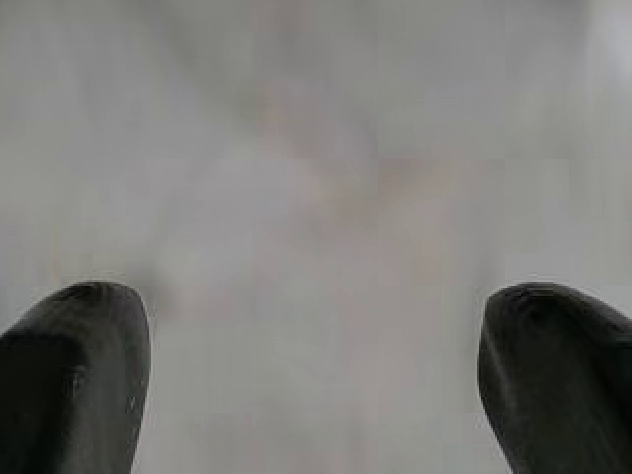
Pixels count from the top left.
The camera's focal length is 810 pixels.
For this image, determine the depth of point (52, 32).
0.957 metres
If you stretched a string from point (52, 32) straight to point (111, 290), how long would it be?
0.952 metres
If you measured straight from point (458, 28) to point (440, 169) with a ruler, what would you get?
0.181 metres
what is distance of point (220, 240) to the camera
0.839 metres
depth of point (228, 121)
0.894 metres
